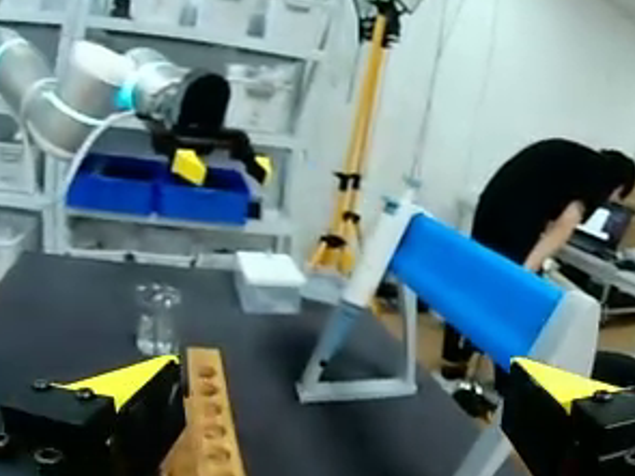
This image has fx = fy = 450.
<question>distance camera the spot at [304, 371]
Use meters.</question>
<answer>0.62</answer>
<question>Which is the far one, the spot at [412, 462] or the spot at [274, 16]?</question>
<answer>spot at [274, 16]</answer>
<question>What's farther from the viewpoint: the spot at [160, 235] or the spot at [252, 451]?</question>
<answer>spot at [160, 235]</answer>
<question>What's farther from the viewpoint: the spot at [339, 113] or the spot at [608, 26]?</question>
<answer>spot at [608, 26]</answer>
